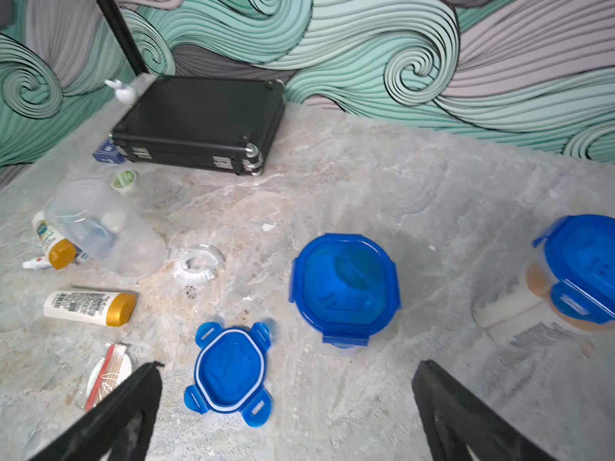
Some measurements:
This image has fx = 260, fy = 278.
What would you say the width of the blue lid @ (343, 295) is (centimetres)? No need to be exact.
Approximately 9 centimetres
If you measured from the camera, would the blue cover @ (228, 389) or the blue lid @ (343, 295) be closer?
The blue lid
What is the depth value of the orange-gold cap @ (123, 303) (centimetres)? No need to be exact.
Approximately 36 centimetres
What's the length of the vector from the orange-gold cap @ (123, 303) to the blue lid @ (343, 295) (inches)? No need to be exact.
Approximately 12 inches
